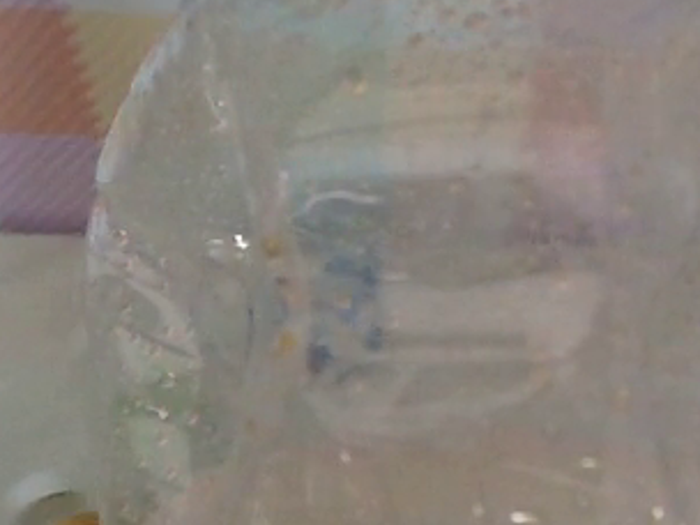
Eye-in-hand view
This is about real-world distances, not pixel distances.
measured distance the spot at pixel (x=21, y=309) to the spot at pixel (x=84, y=125): 12.2 centimetres
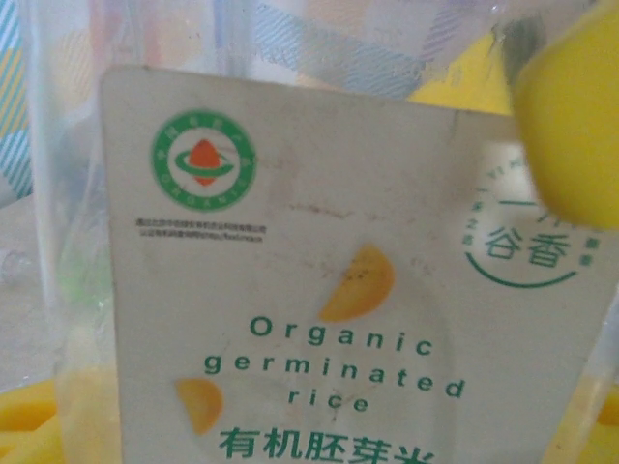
measured distance the spot at pixel (x=19, y=213) to the spot at pixel (x=20, y=283): 10.9 centimetres
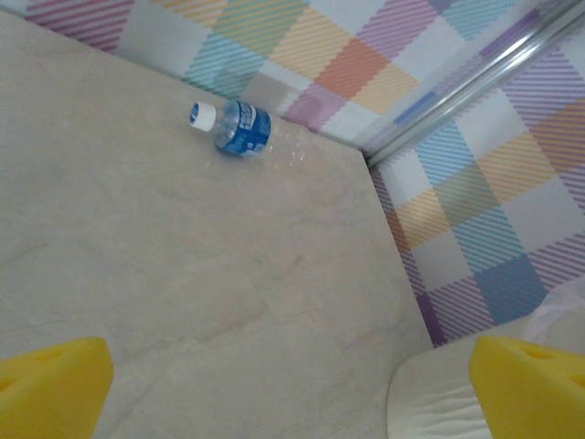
measured distance the spot at pixel (x=537, y=35) to the spot at pixel (x=538, y=381): 65.3 centimetres
